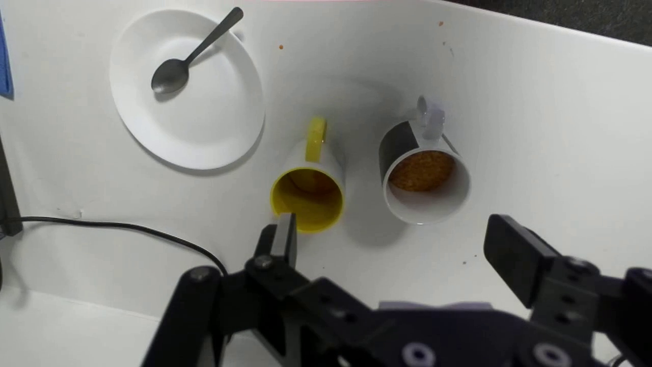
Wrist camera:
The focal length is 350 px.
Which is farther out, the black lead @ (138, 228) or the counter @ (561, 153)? the black lead
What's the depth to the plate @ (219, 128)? 440 mm
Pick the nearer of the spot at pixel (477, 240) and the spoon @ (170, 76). the spoon @ (170, 76)
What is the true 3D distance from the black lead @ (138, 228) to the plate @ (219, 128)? 219 mm
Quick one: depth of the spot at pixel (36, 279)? 602 mm
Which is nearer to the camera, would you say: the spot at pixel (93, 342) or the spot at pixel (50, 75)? the spot at pixel (50, 75)
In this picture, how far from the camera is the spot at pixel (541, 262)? 117 mm
